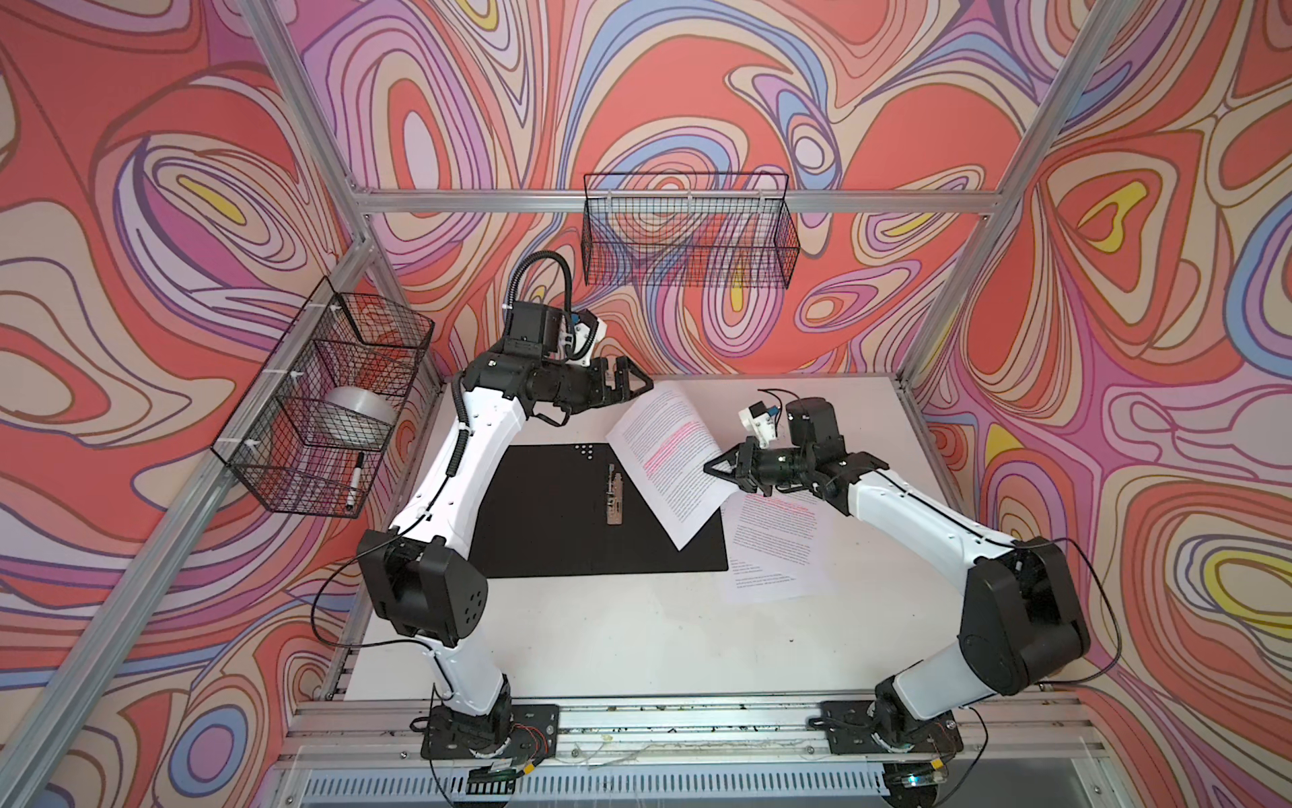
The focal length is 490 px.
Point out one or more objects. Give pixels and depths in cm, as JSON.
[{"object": "aluminium front rail", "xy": [1049, 727], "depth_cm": 77.0}, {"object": "white ventilation grille", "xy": [850, 785], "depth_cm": 71.0}, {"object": "silver tape roll", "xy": [359, 417], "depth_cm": 71.4}]
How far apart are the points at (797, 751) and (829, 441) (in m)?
0.468
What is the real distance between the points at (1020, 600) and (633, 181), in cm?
86.2
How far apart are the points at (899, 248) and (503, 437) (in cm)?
91.6
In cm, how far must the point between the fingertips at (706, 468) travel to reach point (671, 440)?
9.4
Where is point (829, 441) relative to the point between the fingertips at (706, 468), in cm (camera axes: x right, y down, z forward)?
15.5, -5.0, -14.8
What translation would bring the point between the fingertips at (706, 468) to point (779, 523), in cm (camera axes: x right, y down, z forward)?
16.1, 12.2, 14.3
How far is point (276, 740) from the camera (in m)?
0.732
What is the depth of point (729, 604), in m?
0.882
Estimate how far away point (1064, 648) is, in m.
0.455
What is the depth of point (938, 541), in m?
0.513
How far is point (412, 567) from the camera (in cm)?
49.9
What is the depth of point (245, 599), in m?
0.684
